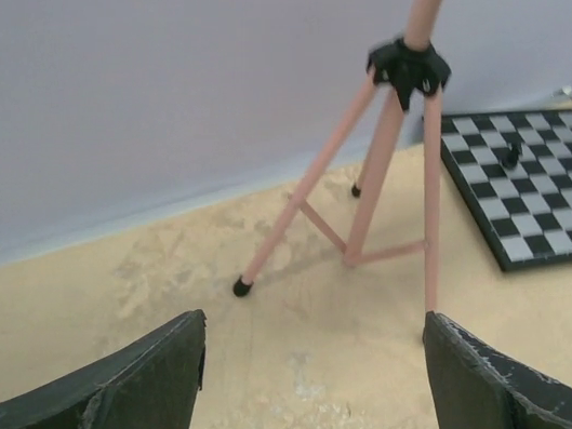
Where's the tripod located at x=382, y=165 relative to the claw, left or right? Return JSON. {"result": "right"}
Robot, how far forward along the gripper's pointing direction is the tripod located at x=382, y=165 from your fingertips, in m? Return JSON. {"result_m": 0.267}
